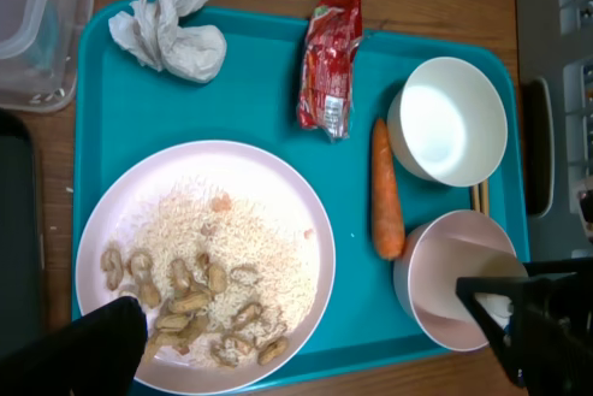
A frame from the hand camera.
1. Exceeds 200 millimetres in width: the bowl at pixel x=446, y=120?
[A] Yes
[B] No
B
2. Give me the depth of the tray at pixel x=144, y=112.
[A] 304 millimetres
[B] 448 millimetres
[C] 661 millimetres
A
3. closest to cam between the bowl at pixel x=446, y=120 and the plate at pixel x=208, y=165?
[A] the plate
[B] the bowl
A
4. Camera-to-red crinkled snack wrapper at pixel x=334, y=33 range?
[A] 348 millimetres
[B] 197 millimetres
A
